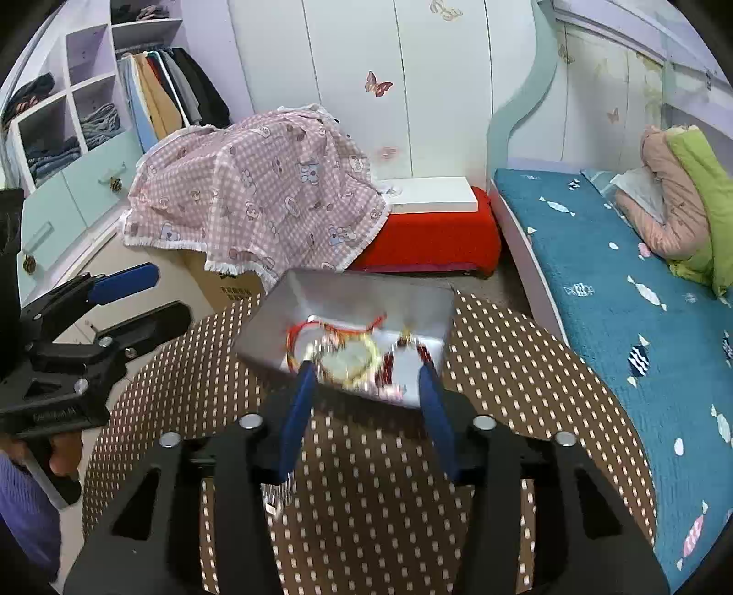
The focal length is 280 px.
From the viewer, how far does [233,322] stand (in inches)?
11.89

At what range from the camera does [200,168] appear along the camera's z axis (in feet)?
2.022

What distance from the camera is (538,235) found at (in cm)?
77.9

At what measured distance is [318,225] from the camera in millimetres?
1040

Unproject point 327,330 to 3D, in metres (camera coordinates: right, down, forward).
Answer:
(-0.035, 0.030, 0.257)

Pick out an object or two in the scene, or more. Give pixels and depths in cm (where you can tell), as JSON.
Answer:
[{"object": "silver metal tin", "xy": [339, 298], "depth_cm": 24.4}, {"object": "wardrobe", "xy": [68, 114]}, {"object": "round brown polka-dot table", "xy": [366, 503], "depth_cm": 15.4}, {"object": "pink checked cloth", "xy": [257, 192], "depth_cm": 71.1}, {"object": "teal mattress", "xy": [631, 320]}, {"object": "pale bead bracelet", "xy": [347, 361]}]

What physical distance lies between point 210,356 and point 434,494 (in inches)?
10.05

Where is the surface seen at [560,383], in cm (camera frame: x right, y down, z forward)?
(16.2, 7.1, 18.7)

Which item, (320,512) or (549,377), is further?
(549,377)

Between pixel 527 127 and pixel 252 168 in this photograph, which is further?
pixel 527 127

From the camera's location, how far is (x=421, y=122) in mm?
1103

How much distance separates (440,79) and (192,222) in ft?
3.779

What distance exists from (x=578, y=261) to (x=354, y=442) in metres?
0.825

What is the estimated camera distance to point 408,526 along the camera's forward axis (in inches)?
5.43

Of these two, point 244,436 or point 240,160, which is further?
point 240,160

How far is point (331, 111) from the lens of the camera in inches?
43.71

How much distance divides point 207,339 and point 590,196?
4.770 ft

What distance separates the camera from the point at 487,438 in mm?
65
